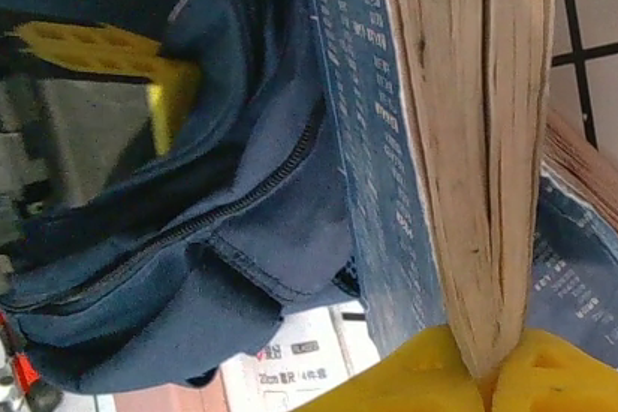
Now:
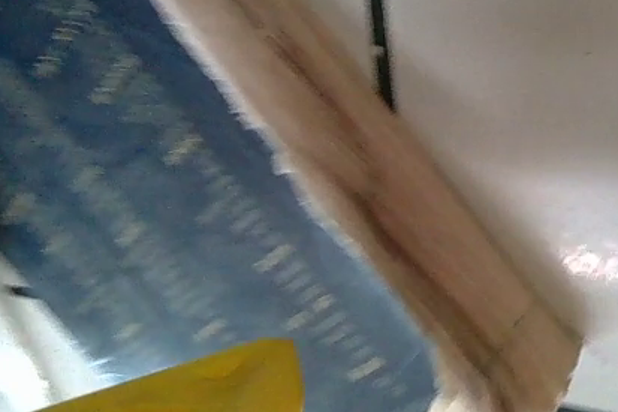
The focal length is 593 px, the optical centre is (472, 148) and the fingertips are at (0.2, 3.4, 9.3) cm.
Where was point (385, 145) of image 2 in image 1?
[589, 153]
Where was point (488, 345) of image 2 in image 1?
out of view
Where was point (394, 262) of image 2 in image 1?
[605, 212]
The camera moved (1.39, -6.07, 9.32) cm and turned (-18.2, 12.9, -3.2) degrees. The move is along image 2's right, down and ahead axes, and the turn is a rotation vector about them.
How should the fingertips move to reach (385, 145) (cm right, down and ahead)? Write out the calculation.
Same point in image 1: (589, 153)
Lens distortion: small
Corrected for the turn = (589, 153) rotated by (18.2, -12.9, 3.2) degrees = (460, -37)
Parallax in y = -37 - 145 = -182 px
Pixels from centre = -37 - 148 = -185 px
Depth = (focal length * move down - pixels from centre * move ahead) / parallax = (593 * (-6.07) - (-185) * 9.32) / (-182) = (-3599.51 - (-1724.2)) / (-182) = -1875.31 / (-182) = 10.3 cm
Right of the camera = (x - centre x) * depth / focal length = (385 - 472) * 10.3 / 593 = -1.5 cm
Down from the camera = (y - centre y) * depth / focal length = (145 - 148) * 10.3 / 593 = -0.1 cm
Offset = (right, down, depth) - fingertips = (-1.5, -0.1, 10.3) - (0.2, 3.4, 9.3) = (-1.7, -3.5, 1.0) cm
Between the fingers? no
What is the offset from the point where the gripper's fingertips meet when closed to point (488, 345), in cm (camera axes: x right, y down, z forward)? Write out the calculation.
Same point in image 1: out of view, so can't triangulate
Estimated depth ~ 10.7 cm
Right of the camera = (x - centre x) * depth / focal length = (488 - 472) * 10.7 / 593 = 0.3 cm
Down from the camera = (y - centre y) * depth / focal length = (345 - 148) * 10.7 / 593 = 3.6 cm
Offset = (right, down, depth) - fingertips = (0.3, 3.6, 10.7) - (0.2, 3.4, 9.3) = (0.1, 0.2, 1.4) cm
Between the fingers? maybe
